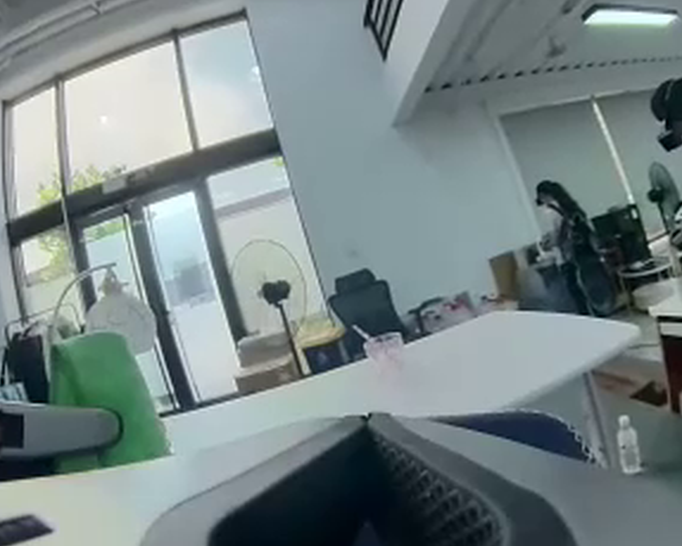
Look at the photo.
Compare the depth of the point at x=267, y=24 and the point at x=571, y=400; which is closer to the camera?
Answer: The point at x=571, y=400
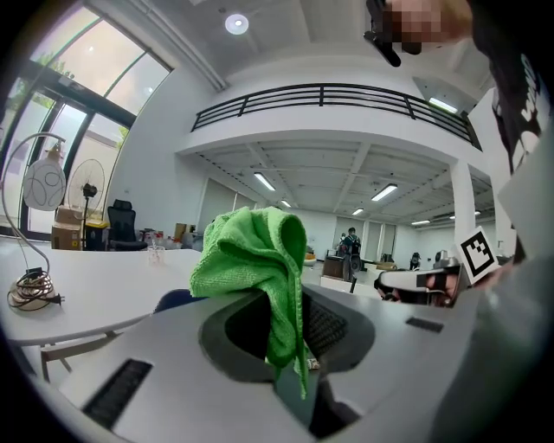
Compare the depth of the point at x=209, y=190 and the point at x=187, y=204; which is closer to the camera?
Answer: The point at x=187, y=204
